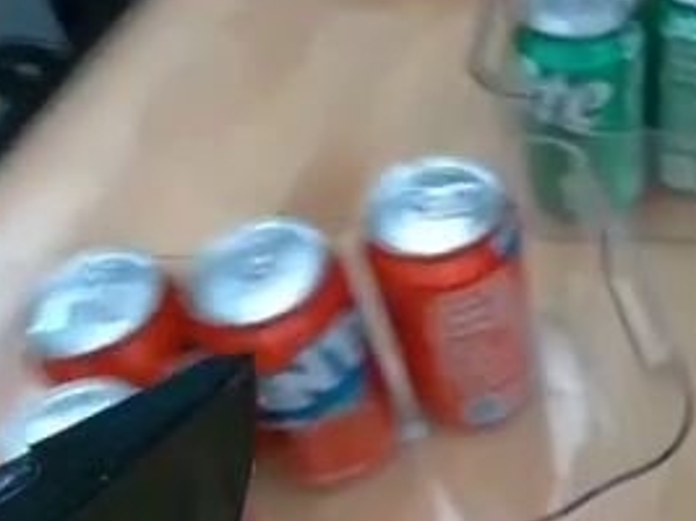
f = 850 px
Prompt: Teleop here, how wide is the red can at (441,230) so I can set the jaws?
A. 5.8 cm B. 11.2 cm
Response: A.

